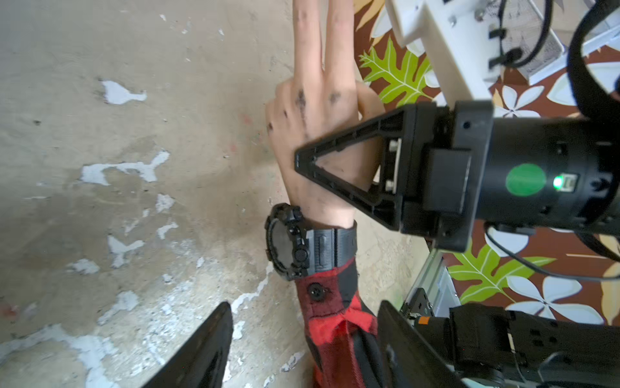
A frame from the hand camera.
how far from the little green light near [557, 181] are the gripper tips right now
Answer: The Euclidean distance from the gripper fingertips to the little green light near [557, 181] is 128 mm.
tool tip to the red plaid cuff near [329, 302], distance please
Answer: The red plaid cuff near [329, 302] lies roughly 84 mm from the fingertips.
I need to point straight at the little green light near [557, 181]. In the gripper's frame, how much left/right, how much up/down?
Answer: The in-plane displacement from the gripper axis to the little green light near [557, 181] amounts to 116 mm to the right and 46 mm up.
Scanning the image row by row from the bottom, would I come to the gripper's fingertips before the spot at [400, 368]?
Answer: No.
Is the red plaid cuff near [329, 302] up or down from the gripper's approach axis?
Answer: For pointing at the red plaid cuff near [329, 302], the required vertical shift in the tool frame is down.
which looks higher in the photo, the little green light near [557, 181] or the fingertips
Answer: In the photo, the little green light near [557, 181] appears higher than the fingertips.
